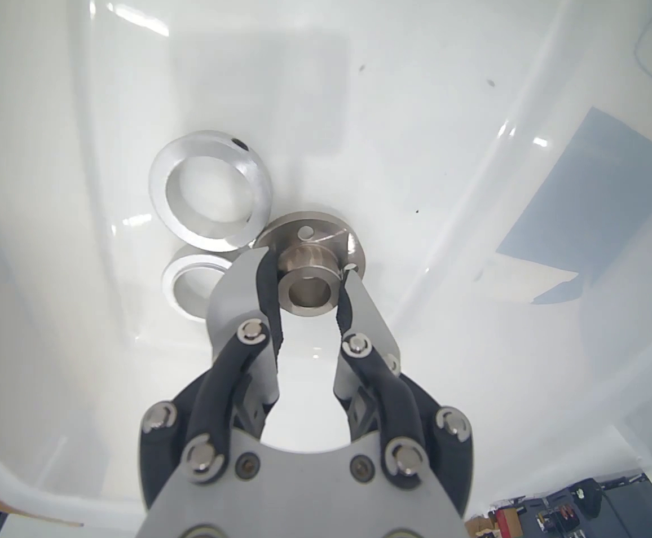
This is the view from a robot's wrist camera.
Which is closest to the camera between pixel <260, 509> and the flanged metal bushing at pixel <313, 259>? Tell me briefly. It looks like pixel <260, 509> is nearer.
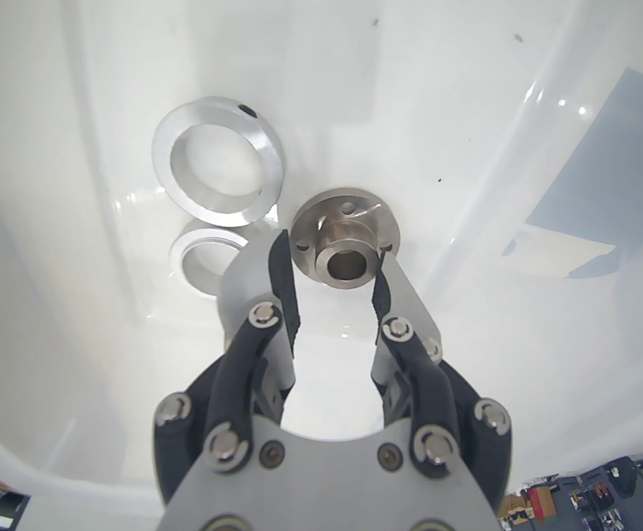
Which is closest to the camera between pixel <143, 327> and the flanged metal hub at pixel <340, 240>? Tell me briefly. It looks like the flanged metal hub at pixel <340, 240> is nearer.
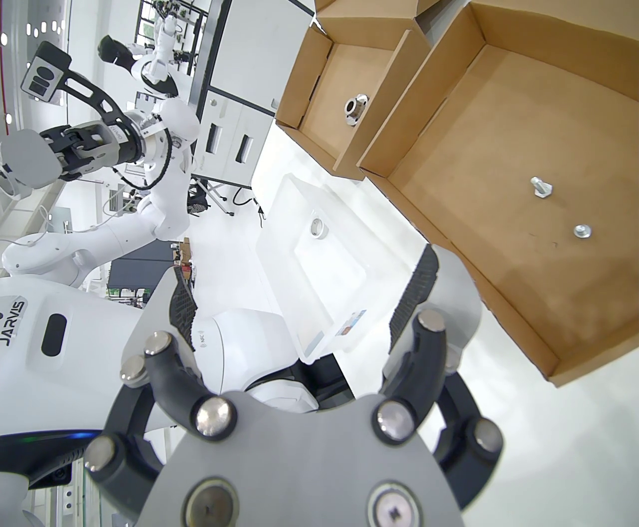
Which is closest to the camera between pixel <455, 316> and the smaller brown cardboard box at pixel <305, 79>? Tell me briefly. It looks like pixel <455, 316> is nearer.
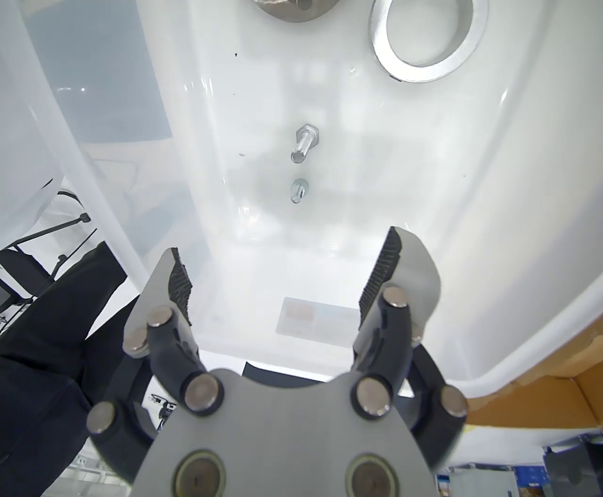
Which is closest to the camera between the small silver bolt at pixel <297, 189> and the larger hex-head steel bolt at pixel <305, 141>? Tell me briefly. It looks like the larger hex-head steel bolt is nearer.
